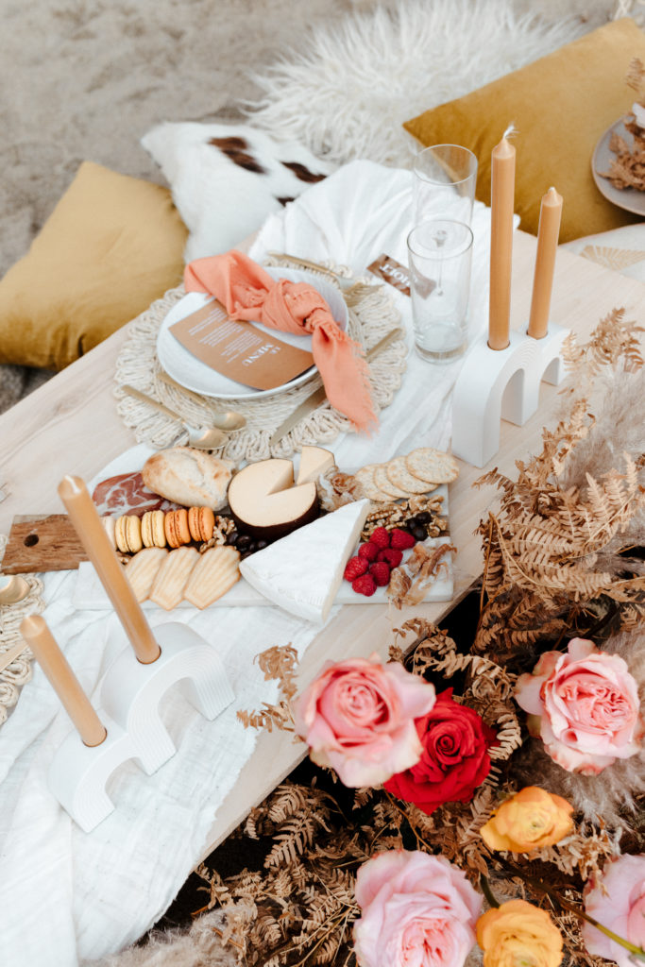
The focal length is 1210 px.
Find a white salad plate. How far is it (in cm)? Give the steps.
Pixel: (216, 380)
Opposite edges: (164, 368), (345, 303)
Apparent size = sqrt((345 - 164)^2 + (368 - 303)^2) = 192 px
Physical size: about 24.9 cm
Distance = focal length * physical size / apparent size = 1210 * 24.9 / 192 = 156.9 cm
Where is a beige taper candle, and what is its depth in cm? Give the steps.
Pixel: (500, 242)
Opposite edges: (498, 348), (510, 127)
Apparent size = sqrt((510 - 498)^2 + (348 - 127)^2) = 221 px
Physical size: about 23.5 cm
Distance = focal length * physical size / apparent size = 1210 * 23.5 / 221 = 128.7 cm
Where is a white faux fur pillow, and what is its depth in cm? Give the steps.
Pixel: (229, 178)
Opposite edges: (166, 177), (329, 173)
Apparent size = sqrt((329 - 166)^2 + (177 - 173)^2) = 163 px
Physical size: about 27.5 cm
Distance = focal length * physical size / apparent size = 1210 * 27.5 / 163 = 204.1 cm
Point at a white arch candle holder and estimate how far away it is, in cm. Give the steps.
Pixel: (137, 720)
Opposite edges: (62, 805), (205, 642)
Apparent size = sqrt((205 - 62)^2 + (805 - 642)^2) = 217 px
Physical size: about 21.1 cm
Distance = focal length * physical size / apparent size = 1210 * 21.1 / 217 = 117.7 cm
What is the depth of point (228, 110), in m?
2.592
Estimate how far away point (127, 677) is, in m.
1.159
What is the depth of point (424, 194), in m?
1.514
